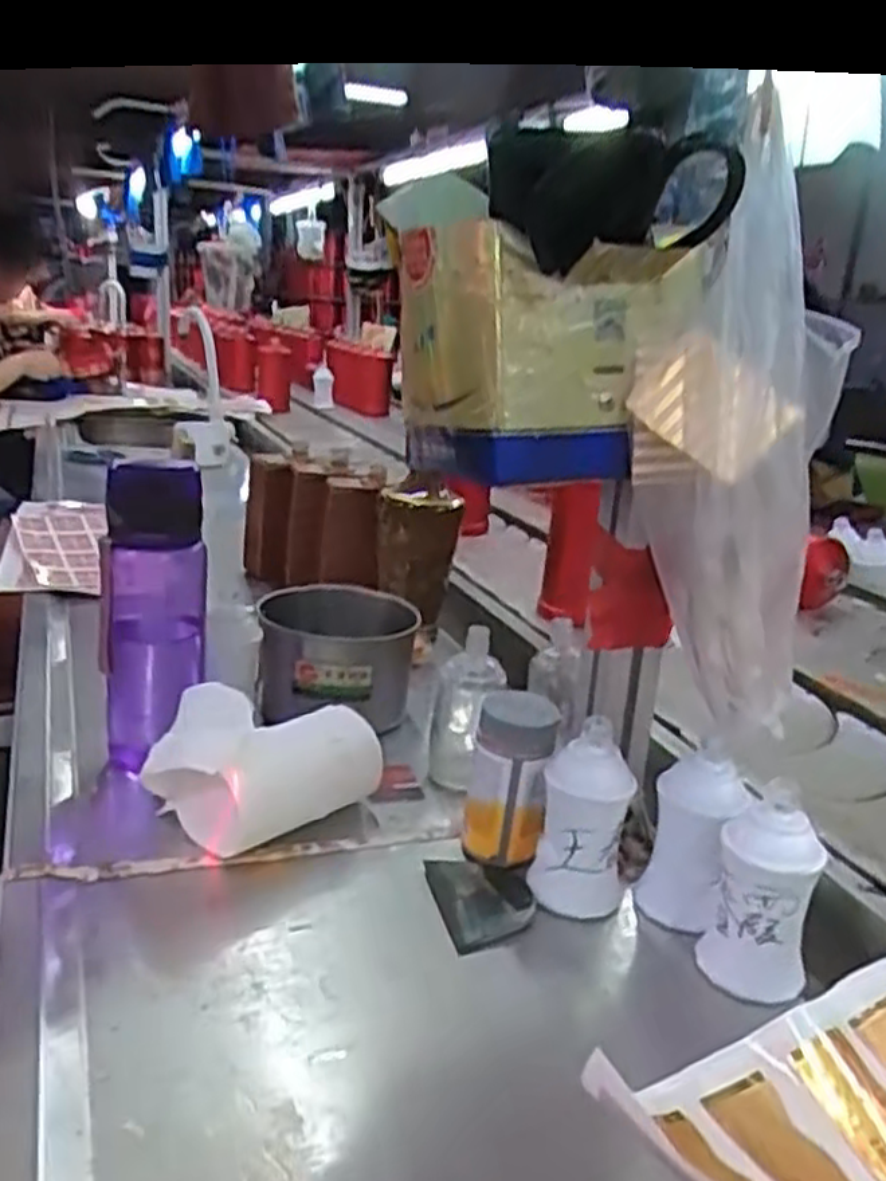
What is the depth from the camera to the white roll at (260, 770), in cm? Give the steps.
Edge pixels: (140, 772), (383, 770)
Actual size parallel to the image plane ≈ 16.7 cm
Size in the image = √((383 - 140)² + (772 - 770)²) = 243 px
Focal length ≈ 950 px
Distance from the camera = focal length · actual size / size in the image = 950 · 16.7 / 243 = 65.3 cm
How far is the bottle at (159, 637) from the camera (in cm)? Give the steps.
Edge pixels: (135, 459), (135, 775)
Actual size parallel to the image plane ≈ 23.3 cm
Size in the image = 775 - 459 = 316 px
Distance from the camera = focal length · actual size / size in the image = 950 · 23.3 / 316 = 70.0 cm
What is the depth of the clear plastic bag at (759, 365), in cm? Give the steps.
Edge pixels: (768, 74), (725, 732)
Actual size parallel to the image plane ≈ 35.6 cm
Size in the image = √((768 - 725)² + (732 - 74)²) = 659 px
Distance from the camera = focal length · actual size / size in the image = 950 · 35.6 / 659 = 51.3 cm
